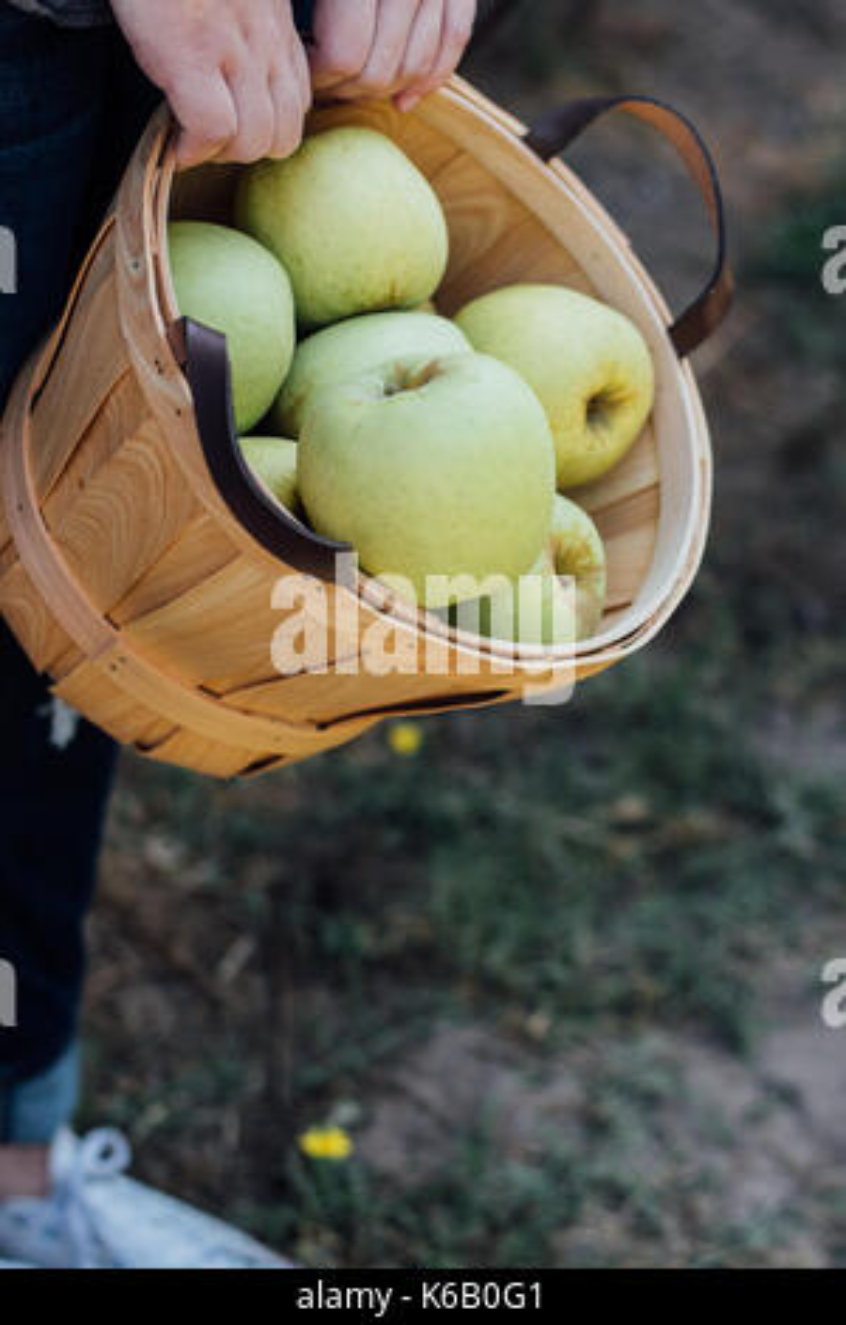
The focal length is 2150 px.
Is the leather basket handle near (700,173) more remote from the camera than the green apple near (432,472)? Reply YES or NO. YES
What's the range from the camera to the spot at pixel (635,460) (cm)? Roughly 79.9 centimetres.
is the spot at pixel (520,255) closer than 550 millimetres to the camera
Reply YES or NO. NO
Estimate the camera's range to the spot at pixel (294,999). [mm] Somewhere near 1042 millimetres.
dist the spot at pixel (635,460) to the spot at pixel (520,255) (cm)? They're about 9.0 centimetres apart.
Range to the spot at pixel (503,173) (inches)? The depth is 31.0 inches.
